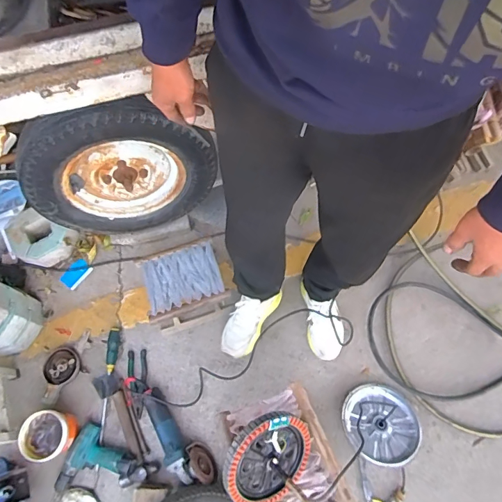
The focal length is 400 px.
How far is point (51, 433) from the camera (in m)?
1.084
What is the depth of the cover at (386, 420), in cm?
112.9
